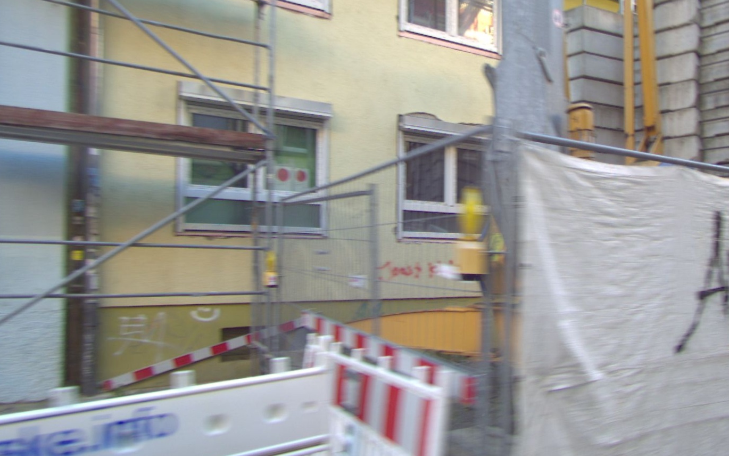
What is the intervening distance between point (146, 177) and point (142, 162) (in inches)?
6.5

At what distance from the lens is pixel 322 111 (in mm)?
6818

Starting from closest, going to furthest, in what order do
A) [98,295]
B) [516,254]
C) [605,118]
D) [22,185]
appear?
1. [516,254]
2. [22,185]
3. [98,295]
4. [605,118]

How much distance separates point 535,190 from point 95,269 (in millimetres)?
5205

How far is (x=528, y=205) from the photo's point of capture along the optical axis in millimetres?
1977

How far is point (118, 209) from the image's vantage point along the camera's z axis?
593 cm

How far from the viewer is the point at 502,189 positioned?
1.87m

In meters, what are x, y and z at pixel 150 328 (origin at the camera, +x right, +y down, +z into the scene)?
(-2.31, 1.07, 5.97)

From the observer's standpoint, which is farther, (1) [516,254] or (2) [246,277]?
(2) [246,277]

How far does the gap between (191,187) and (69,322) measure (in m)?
1.80

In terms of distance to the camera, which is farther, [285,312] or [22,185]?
[285,312]

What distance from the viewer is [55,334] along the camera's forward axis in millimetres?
5509

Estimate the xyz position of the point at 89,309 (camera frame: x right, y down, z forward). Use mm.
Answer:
(-2792, 809, 5678)

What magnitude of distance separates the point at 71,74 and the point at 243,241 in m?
2.36

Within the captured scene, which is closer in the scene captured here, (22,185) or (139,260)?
(22,185)

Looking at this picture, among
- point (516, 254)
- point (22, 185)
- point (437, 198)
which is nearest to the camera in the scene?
point (516, 254)

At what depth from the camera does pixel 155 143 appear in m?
5.81

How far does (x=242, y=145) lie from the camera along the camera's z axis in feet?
18.2

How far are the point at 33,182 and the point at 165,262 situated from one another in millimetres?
1404

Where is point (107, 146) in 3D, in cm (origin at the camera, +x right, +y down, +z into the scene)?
(-268, -81, 588)

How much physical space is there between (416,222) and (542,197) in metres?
5.37

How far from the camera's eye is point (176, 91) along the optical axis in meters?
6.21

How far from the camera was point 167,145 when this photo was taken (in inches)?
228
